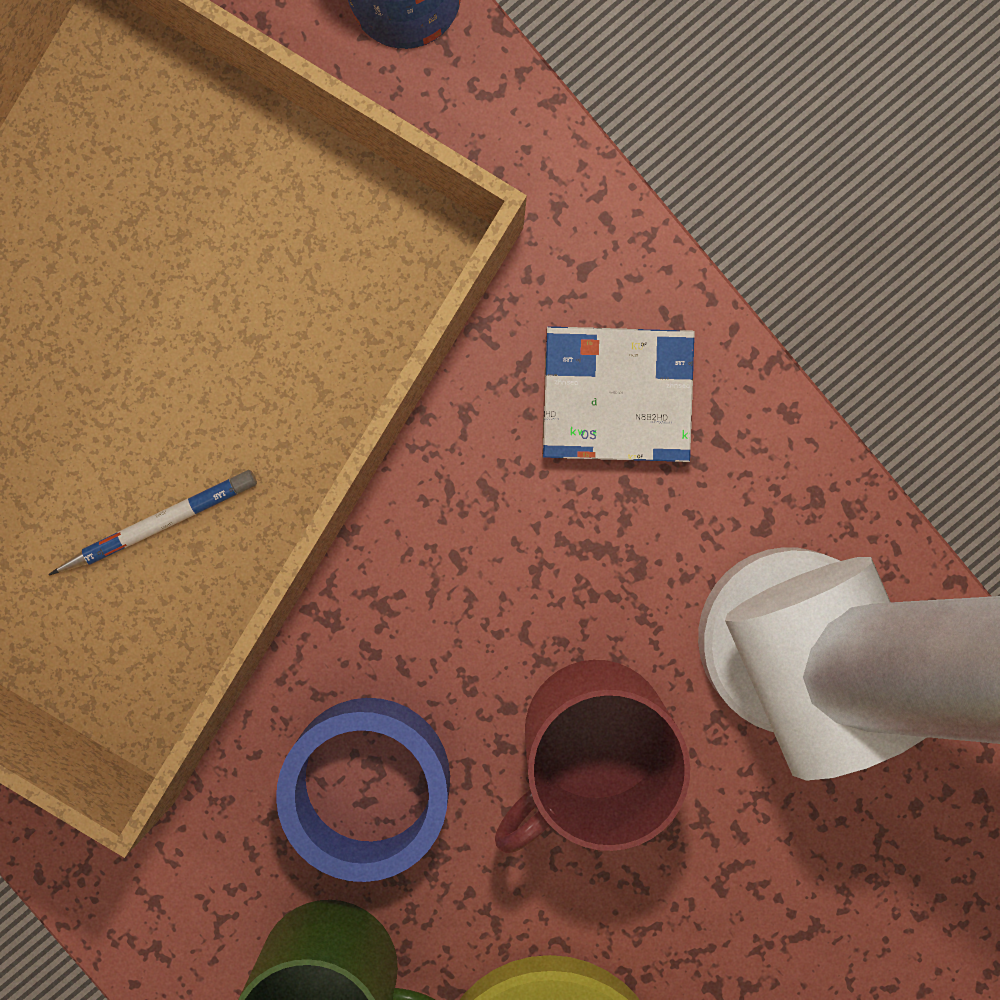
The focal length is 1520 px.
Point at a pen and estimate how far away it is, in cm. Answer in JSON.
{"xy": [160, 521], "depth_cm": 89.1}
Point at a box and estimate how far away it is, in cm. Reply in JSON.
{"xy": [618, 394], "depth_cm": 87.5}
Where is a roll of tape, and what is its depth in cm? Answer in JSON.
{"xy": [342, 848], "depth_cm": 88.6}
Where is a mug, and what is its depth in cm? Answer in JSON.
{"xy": [598, 761], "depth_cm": 90.5}
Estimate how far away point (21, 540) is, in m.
0.901
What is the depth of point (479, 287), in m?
0.836
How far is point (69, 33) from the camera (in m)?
0.890
